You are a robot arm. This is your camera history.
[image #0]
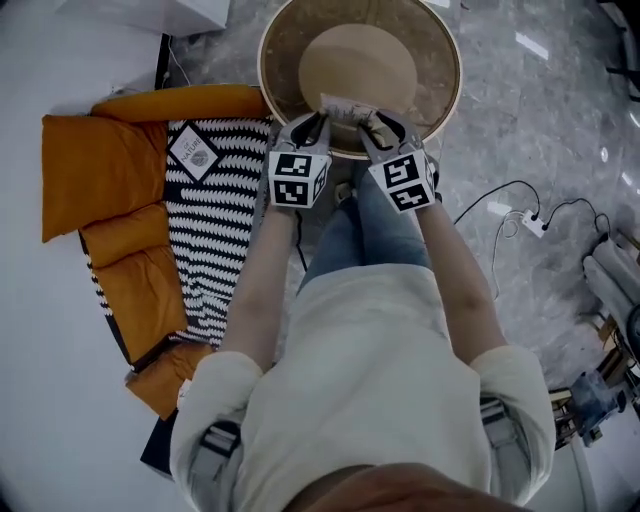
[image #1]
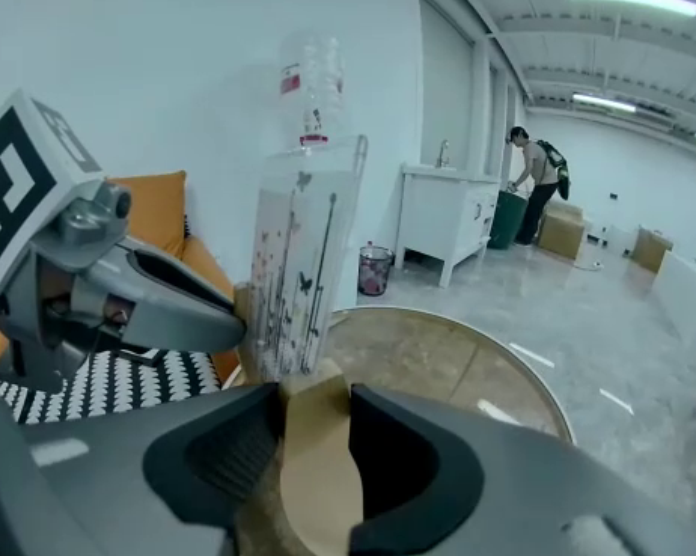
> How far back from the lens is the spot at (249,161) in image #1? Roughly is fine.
Its depth is about 0.8 m.
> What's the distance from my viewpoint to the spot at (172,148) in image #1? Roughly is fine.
Around 0.6 m.
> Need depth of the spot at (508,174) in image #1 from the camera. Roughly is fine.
Roughly 3.3 m from the viewpoint.
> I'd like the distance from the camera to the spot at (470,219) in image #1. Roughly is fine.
It's roughly 1.5 m from the lens.
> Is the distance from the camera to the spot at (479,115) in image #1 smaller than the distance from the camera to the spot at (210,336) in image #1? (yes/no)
no
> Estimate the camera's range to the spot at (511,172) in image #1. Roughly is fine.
It's 3.5 m away.
